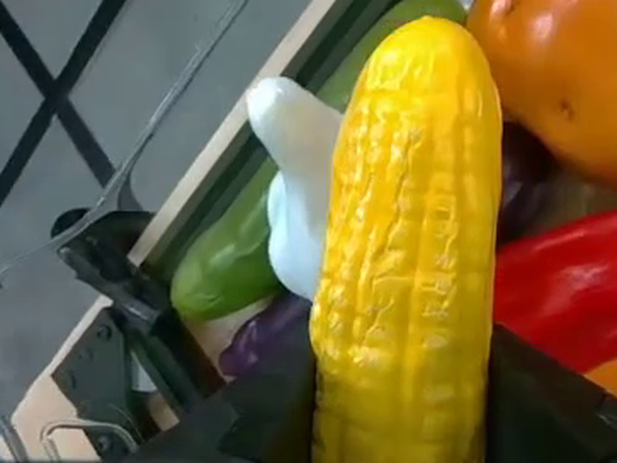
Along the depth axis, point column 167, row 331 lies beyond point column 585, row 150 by 0.126 meters.
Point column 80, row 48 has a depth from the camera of 1.510 meters.
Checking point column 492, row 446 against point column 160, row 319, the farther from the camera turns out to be point column 160, row 319.
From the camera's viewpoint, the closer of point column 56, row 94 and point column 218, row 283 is point column 218, row 283.
